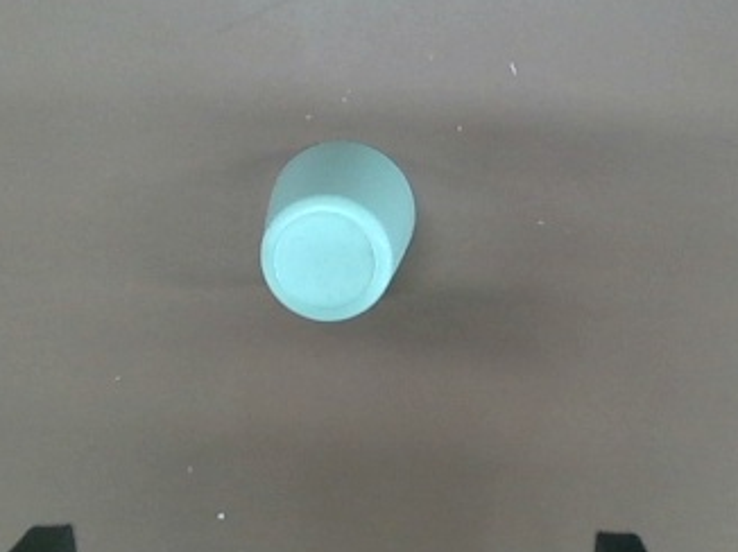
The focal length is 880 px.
Q: How far back from the lens is the mint cup at [336, 234], in inches? Answer in JSON.
A: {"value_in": 14.5}
Q: Is pixel [365, 363] at less than 15 inches from the camera? Answer in JSON.
A: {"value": false}
Q: Estimate the distance between the camera and pixel [648, 435]. I need it in inches. Answer in JSON.
A: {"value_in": 19.1}
Q: From where this photo was taken, how far away is pixel [673, 184], in inches? Answer in JSON.
A: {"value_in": 17.3}
Q: From where the camera stands, is pixel [333, 41] or pixel [367, 537] closer? Answer in JSON.
A: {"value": "pixel [333, 41]"}
Q: I'd like to know the distance between pixel [598, 304] and the mint cup at [336, 234]. I need it in inches. Answer in JSON.
A: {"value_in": 6.6}
Q: Estimate depth: pixel [329, 356]. I need it in inches. Answer in JSON.
A: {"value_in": 18.9}
